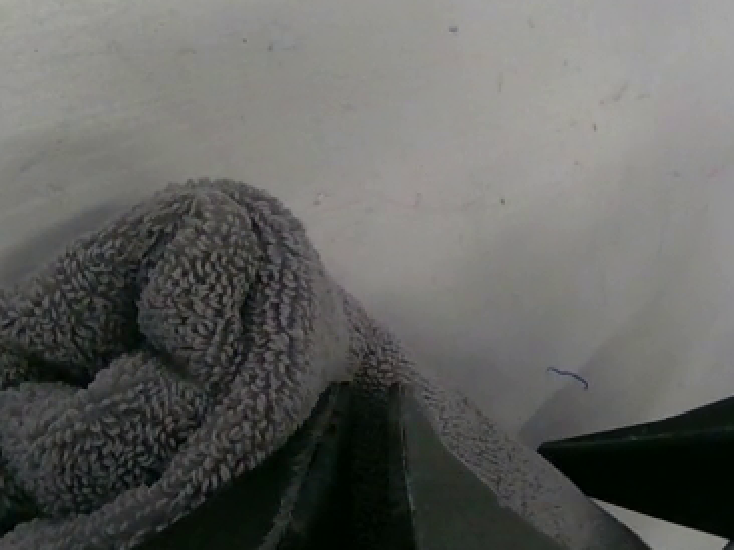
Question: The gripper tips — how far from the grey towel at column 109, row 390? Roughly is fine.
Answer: My estimate: 5 centimeters.

